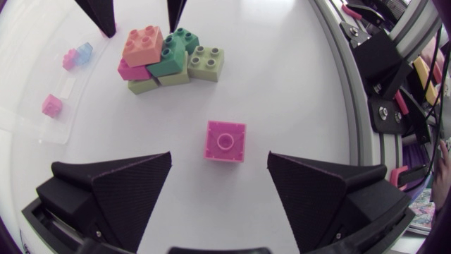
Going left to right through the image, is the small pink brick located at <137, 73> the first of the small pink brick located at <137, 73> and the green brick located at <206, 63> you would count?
Yes.
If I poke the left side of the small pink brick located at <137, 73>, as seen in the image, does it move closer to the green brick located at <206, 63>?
Yes.
